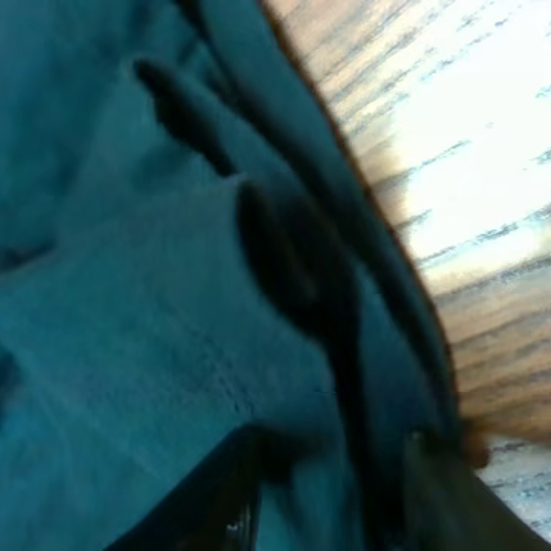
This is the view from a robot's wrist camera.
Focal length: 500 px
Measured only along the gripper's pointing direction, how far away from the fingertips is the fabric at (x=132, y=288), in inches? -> 1.2 inches
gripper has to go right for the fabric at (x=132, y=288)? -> No
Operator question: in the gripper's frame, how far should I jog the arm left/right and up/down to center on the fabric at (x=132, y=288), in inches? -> 1.8 inches to the left, 0.8 inches up
